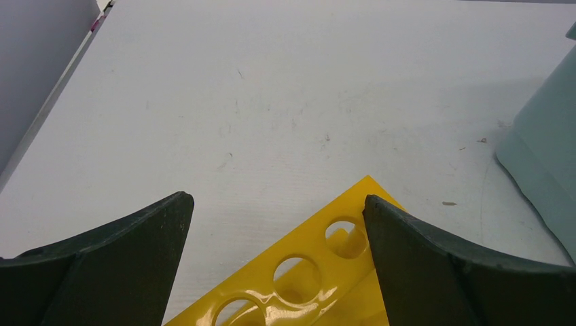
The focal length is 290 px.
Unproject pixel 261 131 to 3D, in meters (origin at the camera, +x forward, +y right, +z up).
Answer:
(0.298, -0.025, 0.036)

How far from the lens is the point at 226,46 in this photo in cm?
37.4

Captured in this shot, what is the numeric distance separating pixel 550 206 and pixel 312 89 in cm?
24.2

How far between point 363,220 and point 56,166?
283 millimetres

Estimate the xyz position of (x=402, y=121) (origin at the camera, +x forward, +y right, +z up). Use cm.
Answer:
(31.0, 12.3, 4.8)

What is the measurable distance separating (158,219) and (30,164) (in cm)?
24.8

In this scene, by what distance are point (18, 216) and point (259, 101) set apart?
0.239m

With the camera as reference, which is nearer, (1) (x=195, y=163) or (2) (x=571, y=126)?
(2) (x=571, y=126)

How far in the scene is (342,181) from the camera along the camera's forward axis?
0.877 ft

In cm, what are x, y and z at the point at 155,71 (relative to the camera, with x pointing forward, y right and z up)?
(34.5, -15.4, 11.2)

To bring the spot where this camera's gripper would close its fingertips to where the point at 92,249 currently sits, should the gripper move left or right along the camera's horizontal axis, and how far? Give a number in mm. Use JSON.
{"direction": "left", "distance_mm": 45}

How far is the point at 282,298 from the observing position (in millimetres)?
125

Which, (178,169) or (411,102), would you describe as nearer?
(178,169)

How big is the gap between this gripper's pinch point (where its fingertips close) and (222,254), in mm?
105

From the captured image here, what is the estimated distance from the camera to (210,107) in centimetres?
31.5

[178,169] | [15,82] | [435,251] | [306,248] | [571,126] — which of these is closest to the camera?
[435,251]

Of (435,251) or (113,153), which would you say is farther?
(113,153)

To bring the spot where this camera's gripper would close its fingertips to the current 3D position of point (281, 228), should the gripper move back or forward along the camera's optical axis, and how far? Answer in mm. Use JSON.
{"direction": "forward", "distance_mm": 92}

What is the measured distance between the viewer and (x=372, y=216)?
0.133 meters

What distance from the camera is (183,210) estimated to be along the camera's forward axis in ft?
0.452

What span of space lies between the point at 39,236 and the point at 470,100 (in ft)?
1.443

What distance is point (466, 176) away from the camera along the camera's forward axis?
27.4 cm

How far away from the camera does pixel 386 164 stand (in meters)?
0.279

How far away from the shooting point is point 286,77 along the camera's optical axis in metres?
0.344

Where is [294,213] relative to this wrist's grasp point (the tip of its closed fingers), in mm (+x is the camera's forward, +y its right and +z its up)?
(100, 12, -23)

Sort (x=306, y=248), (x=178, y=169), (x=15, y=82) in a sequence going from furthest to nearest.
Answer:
(x=15, y=82), (x=178, y=169), (x=306, y=248)

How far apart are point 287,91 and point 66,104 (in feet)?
0.783
